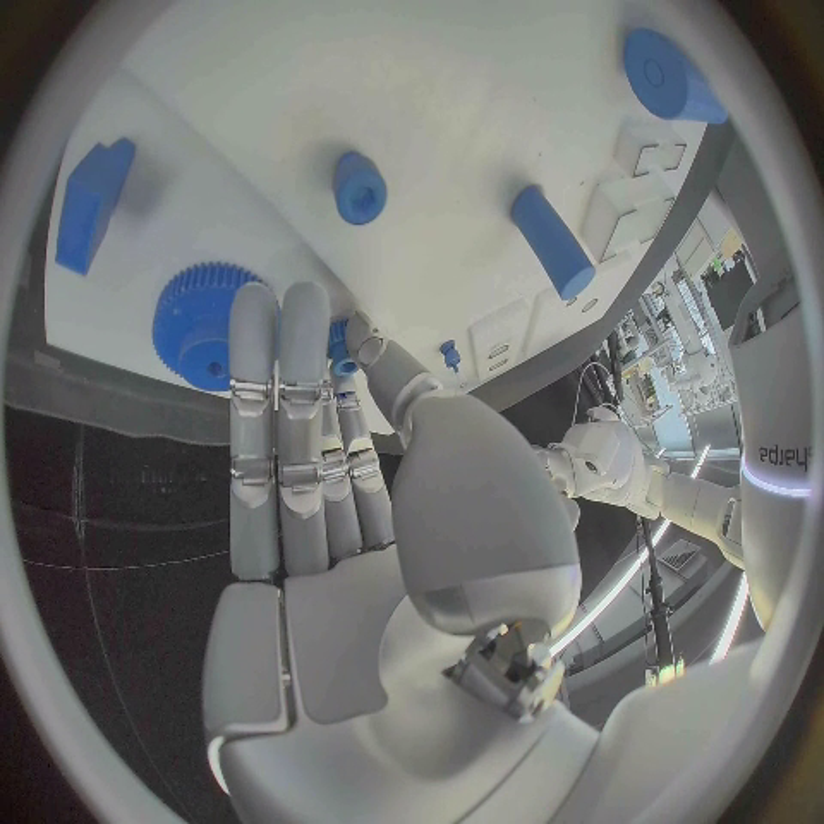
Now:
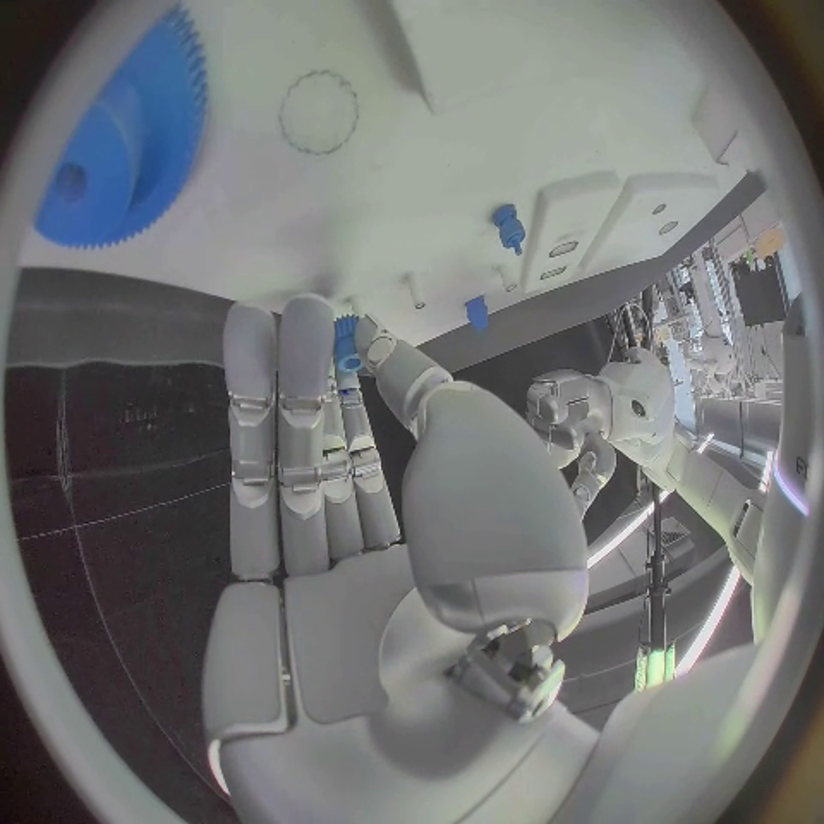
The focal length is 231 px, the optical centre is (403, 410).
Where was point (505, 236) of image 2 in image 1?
[446, 362]
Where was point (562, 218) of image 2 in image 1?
[488, 338]
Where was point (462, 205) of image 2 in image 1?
[417, 350]
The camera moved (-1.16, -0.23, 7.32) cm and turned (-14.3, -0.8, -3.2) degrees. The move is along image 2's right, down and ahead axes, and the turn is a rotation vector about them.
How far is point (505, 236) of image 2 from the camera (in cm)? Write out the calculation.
In image 1: (446, 362)
Lens distortion: too large to triangulate
Depth ≈ 10.0 cm
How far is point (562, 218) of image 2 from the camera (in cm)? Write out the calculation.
In image 1: (488, 338)
Lens distortion: too large to triangulate
Depth ≈ 9.7 cm
